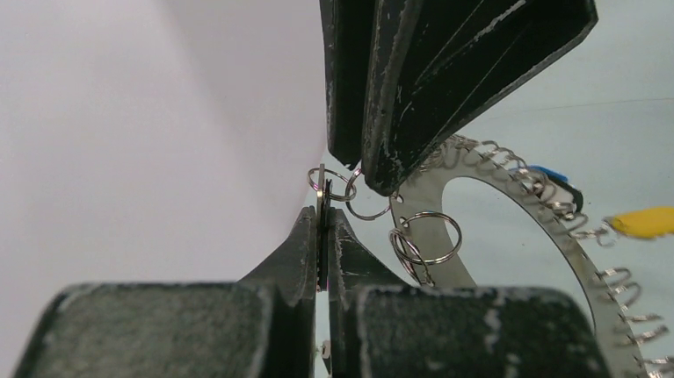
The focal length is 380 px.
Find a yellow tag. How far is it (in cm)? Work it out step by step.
Position in the image: (654, 222)
Edge pixels: (650, 209), (655, 236)
Apparent span = sqrt((655 - 650)**2 + (236 - 209)**2) = 27 px
Actual span ~ 2.3 cm
Depth = focal length * actual span / apparent span = 380 * 2.3 / 27 = 32.4 cm
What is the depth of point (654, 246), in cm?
30.2
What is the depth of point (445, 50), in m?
0.104
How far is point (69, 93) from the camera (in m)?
0.570
